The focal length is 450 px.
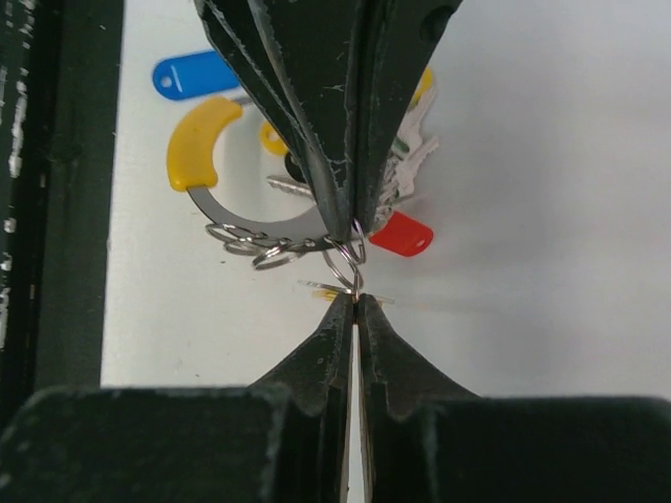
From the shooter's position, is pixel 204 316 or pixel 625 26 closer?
pixel 204 316

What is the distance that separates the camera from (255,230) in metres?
0.170

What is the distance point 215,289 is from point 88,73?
136 mm

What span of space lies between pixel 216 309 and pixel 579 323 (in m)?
0.217

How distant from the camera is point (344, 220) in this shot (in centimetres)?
14.1

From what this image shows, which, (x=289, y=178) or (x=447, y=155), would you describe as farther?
(x=447, y=155)

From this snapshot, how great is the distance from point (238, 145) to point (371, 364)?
0.610 ft

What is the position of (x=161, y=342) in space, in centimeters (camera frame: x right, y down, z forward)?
(-8.5, 4.5, 22.6)

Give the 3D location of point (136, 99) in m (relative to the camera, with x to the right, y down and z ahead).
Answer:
(-0.102, -0.079, 0.238)

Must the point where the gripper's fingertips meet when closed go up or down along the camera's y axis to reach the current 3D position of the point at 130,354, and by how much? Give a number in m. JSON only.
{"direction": "down", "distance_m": 0.033}

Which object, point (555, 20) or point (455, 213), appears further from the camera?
point (555, 20)

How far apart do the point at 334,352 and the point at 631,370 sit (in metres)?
0.269

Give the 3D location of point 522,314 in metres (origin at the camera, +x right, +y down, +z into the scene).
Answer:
(0.113, 0.038, 0.266)

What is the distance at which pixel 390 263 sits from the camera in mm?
254

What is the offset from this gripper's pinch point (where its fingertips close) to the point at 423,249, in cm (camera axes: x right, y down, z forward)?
(4.4, -1.8, 10.6)

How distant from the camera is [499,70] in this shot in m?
0.285

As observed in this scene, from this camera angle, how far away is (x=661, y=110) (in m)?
0.308

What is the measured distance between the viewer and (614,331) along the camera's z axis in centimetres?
27.8

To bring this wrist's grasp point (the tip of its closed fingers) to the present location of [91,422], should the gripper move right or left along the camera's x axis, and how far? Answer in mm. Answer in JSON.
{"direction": "left", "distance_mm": 24}

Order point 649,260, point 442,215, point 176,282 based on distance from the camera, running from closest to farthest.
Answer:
point 176,282, point 442,215, point 649,260

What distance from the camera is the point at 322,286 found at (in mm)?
239

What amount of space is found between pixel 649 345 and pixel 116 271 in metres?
0.321

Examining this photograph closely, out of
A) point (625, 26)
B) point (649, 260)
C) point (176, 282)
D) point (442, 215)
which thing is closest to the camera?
point (176, 282)

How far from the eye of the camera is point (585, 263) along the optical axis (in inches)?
11.00

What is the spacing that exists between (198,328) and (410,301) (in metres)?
0.114

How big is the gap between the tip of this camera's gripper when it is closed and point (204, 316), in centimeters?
11.0

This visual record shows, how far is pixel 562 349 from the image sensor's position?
0.881 feet
